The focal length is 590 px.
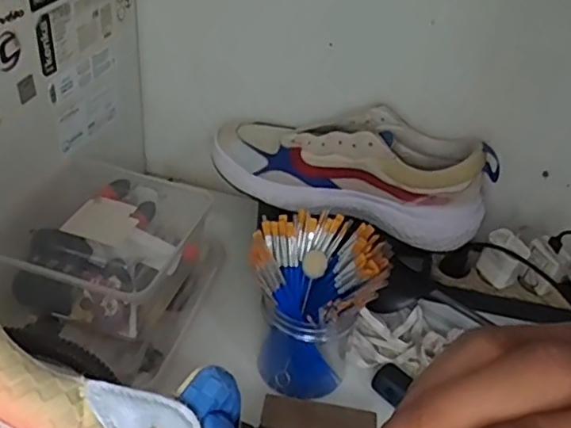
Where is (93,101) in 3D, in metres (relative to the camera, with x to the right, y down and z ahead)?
(-0.210, -0.124, 0.650)

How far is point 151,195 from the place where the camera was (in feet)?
2.05

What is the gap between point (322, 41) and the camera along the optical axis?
2.191 feet

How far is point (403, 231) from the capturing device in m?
0.62

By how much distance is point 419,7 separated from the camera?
598mm

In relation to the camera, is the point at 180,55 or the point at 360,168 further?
the point at 180,55

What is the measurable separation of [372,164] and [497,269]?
0.578 ft

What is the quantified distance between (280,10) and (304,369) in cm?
39.0

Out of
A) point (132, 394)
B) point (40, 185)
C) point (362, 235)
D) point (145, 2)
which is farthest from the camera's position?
point (145, 2)

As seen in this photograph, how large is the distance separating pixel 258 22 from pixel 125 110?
0.21 m

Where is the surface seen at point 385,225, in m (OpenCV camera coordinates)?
(0.106, 0.012, 0.626)

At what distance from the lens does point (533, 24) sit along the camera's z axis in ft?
2.06

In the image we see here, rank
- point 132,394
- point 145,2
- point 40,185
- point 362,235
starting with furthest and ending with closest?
point 145,2 → point 40,185 → point 362,235 → point 132,394

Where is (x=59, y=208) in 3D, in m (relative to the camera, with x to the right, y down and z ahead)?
(-0.231, -0.006, 0.607)

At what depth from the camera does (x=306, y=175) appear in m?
0.62

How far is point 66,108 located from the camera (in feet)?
1.97

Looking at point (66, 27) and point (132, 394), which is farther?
point (66, 27)

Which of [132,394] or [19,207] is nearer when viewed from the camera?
[132,394]

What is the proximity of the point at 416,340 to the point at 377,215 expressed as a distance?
0.13 m

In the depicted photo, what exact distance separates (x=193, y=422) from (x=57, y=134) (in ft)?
1.55

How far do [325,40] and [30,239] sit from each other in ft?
1.23

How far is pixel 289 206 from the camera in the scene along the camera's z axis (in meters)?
0.64

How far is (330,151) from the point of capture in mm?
599
